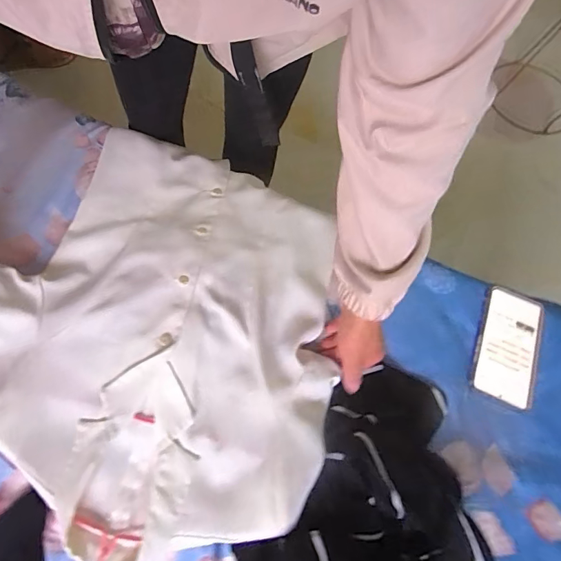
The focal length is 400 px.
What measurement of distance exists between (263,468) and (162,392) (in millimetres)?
155

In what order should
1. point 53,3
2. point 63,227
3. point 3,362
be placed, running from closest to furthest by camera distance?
point 53,3 → point 3,362 → point 63,227

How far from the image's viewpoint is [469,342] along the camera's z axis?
2.171 feet

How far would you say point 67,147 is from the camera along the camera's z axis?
642 millimetres

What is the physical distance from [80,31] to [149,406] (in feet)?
1.470

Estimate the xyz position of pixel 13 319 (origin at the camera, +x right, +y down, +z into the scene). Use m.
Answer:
(-0.376, 0.053, 0.529)

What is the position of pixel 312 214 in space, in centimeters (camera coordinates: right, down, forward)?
(4.9, -11.6, 67.1)

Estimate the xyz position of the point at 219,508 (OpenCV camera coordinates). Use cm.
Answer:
(-8.0, 26.5, 52.9)

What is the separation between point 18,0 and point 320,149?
0.968 m

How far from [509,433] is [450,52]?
565 millimetres

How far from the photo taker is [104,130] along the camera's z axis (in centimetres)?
65.9

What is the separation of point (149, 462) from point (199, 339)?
0.537 ft

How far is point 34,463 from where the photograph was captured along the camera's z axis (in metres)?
0.504

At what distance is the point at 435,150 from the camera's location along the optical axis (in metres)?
0.345

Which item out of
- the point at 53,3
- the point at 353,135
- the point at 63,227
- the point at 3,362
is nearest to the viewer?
the point at 53,3

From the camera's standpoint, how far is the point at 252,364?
0.564 meters

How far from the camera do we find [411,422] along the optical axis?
592mm

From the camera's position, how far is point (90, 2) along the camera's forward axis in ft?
0.737

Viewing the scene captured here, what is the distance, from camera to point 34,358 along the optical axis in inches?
20.68

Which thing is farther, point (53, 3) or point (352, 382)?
point (352, 382)

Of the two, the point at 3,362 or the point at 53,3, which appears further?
the point at 3,362

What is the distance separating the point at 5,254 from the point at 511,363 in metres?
0.773

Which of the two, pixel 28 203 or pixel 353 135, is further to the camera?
pixel 28 203
